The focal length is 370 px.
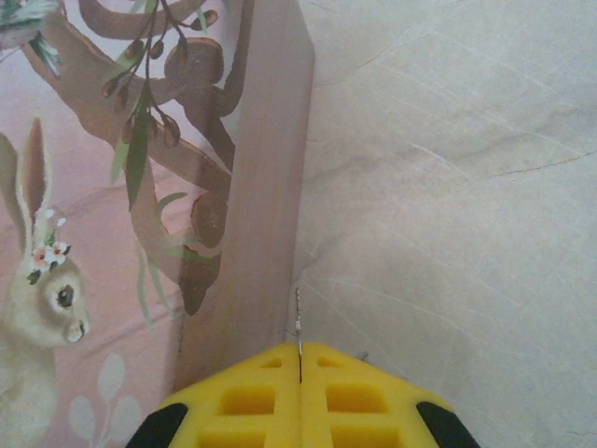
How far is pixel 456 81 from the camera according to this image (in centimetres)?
14.7

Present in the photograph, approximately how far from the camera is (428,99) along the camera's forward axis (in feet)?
0.488

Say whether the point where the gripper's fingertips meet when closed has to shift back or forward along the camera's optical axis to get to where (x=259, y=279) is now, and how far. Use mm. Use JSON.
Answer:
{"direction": "forward", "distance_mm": 20}

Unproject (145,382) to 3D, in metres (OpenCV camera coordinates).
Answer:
(-0.029, 0.030, 0.070)

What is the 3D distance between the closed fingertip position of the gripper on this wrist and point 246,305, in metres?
0.022

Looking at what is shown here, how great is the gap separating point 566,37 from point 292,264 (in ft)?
0.450

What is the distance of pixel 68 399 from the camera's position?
7.4 cm

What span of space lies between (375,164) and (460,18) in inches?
2.76

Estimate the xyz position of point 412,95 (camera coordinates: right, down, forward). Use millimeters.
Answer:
(49, -54, 151)

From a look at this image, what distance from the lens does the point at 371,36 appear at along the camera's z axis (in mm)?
159

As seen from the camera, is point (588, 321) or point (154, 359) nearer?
point (154, 359)

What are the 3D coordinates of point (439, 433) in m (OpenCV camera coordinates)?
(0.022, 0.032, 0.055)

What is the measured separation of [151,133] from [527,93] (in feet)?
0.455

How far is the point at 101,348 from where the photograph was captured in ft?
0.238

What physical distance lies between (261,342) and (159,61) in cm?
8.5

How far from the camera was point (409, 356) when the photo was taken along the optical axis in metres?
0.137

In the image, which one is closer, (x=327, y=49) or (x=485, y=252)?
(x=485, y=252)

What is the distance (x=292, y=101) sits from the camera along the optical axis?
0.445 ft

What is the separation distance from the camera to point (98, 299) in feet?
0.242

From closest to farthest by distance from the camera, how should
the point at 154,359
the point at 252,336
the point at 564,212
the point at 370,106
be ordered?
the point at 154,359 → the point at 252,336 → the point at 564,212 → the point at 370,106

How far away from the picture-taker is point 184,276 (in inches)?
2.80

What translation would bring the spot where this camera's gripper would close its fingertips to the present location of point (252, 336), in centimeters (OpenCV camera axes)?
(-1.4, -0.2, 1.5)

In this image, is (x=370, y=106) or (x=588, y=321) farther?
(x=370, y=106)

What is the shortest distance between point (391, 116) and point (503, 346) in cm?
9.8

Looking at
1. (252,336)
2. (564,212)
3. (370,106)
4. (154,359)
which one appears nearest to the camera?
(154,359)

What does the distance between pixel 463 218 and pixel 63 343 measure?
0.432 feet

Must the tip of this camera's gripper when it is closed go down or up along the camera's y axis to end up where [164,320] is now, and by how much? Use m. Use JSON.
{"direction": "up", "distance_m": 0.017}
